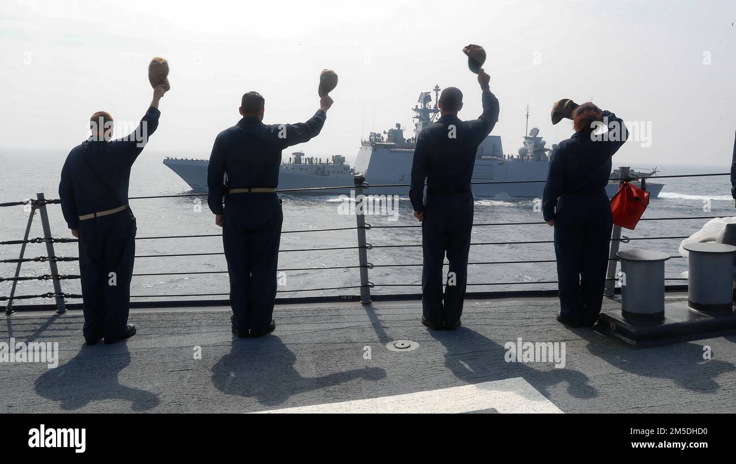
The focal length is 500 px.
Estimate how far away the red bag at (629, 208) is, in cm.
355.3
